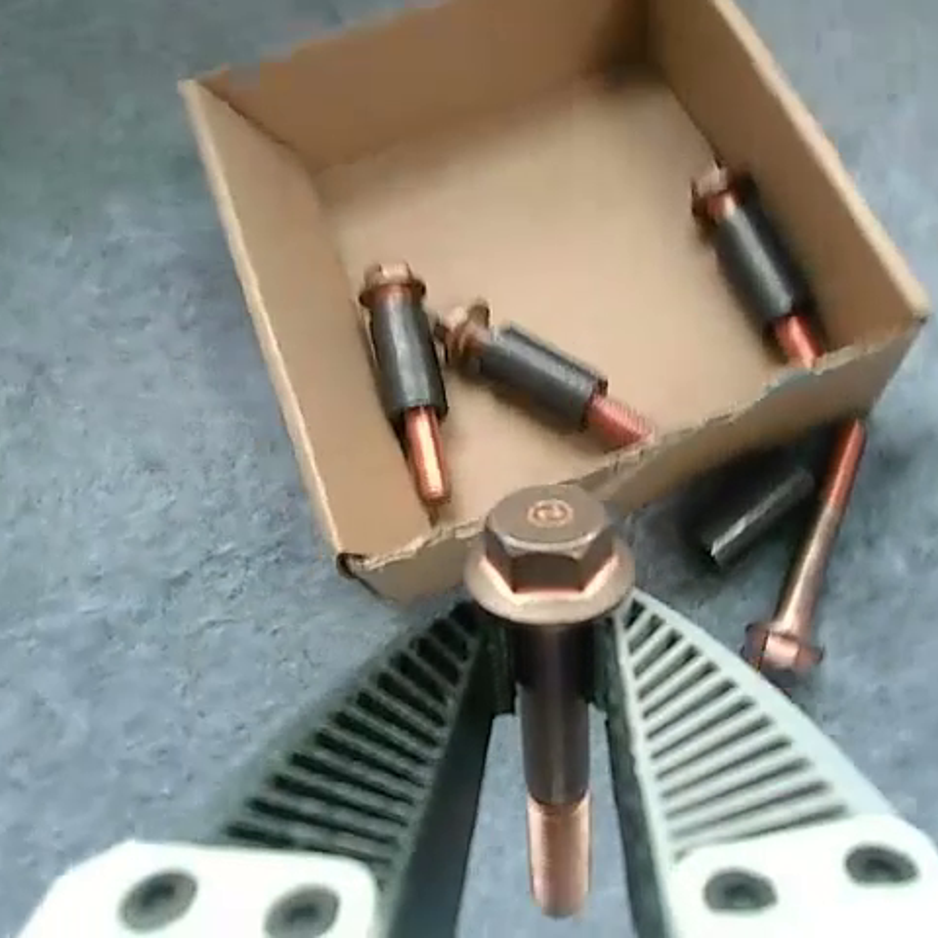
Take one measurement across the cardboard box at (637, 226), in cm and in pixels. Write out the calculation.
Real size ~ 15.4 cm
Edges: (265, 351), (838, 160)
Size in the image = sqrt((838 - 265)**2 + (351 - 160)**2) = 604 px
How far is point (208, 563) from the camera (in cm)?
25.9
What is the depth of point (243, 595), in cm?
25.5
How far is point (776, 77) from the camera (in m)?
0.240
